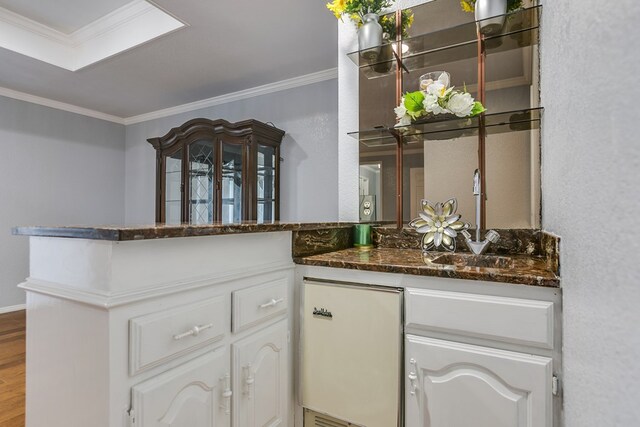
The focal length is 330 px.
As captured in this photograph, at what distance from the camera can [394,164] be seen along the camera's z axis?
5.96ft

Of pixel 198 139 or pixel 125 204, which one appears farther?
pixel 125 204

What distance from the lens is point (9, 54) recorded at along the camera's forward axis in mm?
2736

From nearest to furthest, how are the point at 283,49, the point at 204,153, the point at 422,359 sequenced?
the point at 422,359, the point at 283,49, the point at 204,153

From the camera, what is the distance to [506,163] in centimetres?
156

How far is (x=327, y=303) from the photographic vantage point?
4.32 ft

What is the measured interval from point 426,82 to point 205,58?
6.82 ft

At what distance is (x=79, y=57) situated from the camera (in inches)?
117

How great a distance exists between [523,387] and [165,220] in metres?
3.72

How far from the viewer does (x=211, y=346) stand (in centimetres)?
104

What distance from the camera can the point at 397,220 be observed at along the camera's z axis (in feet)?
5.93

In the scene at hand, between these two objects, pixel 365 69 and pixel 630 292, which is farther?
pixel 365 69

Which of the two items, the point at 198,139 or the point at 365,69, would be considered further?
the point at 198,139

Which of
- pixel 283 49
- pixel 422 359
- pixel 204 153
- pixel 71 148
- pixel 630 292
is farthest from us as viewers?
pixel 71 148

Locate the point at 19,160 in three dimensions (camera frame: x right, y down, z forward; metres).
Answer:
(-3.29, -0.58, 3.65)

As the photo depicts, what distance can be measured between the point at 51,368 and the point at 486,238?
62.5 inches

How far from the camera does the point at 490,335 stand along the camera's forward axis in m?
1.03

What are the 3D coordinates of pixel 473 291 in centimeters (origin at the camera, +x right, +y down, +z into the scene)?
(49, 25, 107)

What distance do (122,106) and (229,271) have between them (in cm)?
399

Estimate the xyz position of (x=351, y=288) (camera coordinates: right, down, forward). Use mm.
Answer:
(120, 285, 1271)

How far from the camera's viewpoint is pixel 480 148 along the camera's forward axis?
1604mm

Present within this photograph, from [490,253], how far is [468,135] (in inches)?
22.7

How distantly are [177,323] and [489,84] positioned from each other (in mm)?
1640
